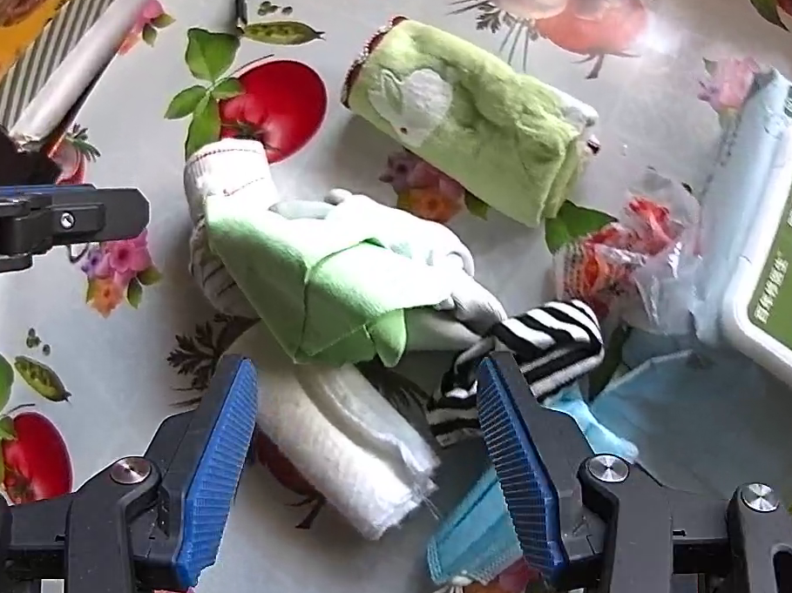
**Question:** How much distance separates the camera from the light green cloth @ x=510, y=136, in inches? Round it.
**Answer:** 8 in.

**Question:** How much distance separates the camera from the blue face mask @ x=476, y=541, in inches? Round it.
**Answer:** 6 in.

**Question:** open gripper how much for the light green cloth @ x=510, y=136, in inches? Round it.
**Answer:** 2 in.

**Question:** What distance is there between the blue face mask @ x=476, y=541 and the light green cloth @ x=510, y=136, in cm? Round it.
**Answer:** 16 cm.

